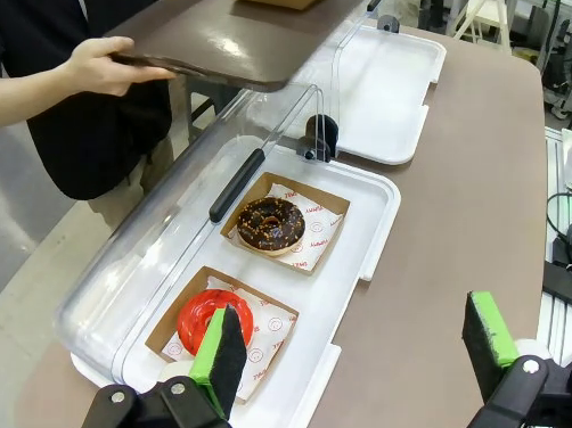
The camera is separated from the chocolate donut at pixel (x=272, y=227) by 0.56 m.
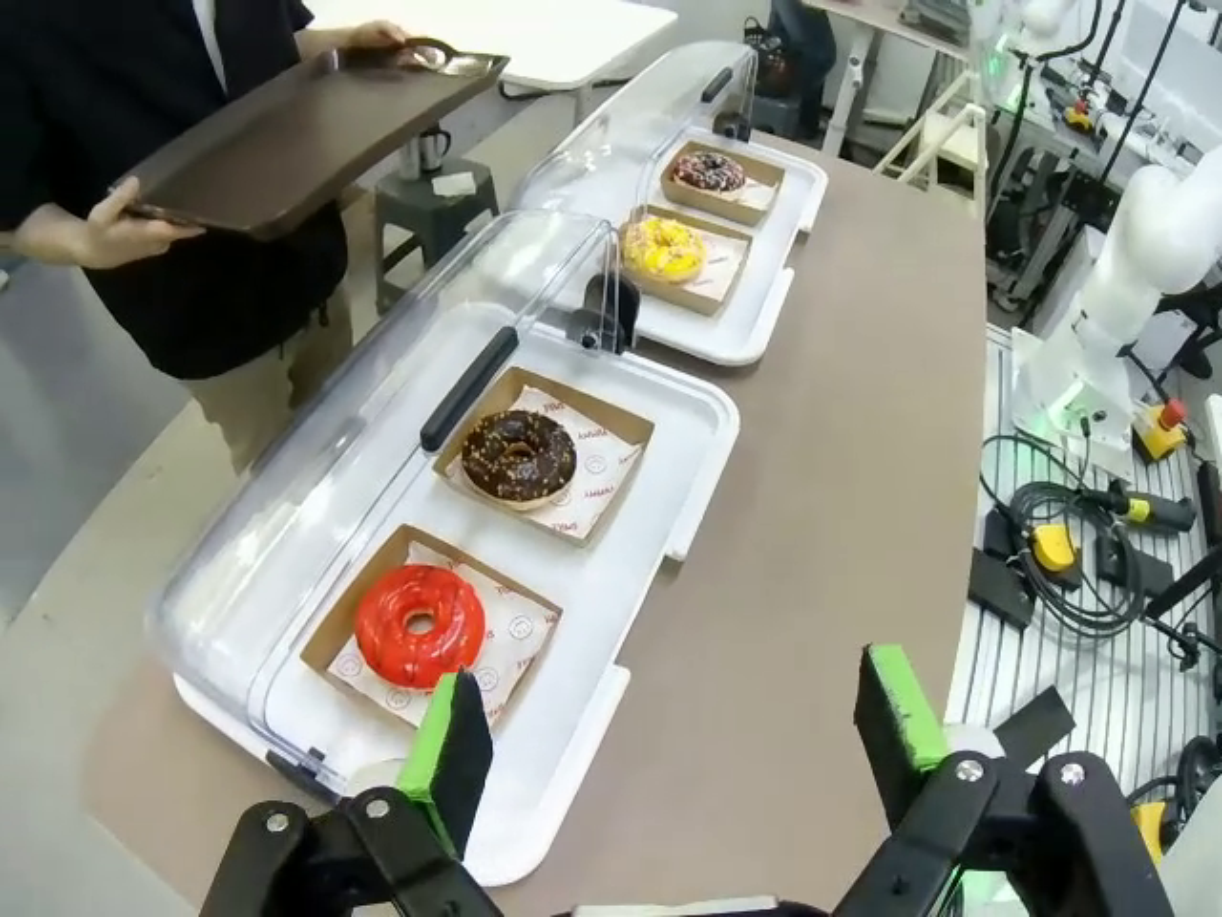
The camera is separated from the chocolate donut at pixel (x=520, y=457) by 0.55 m.
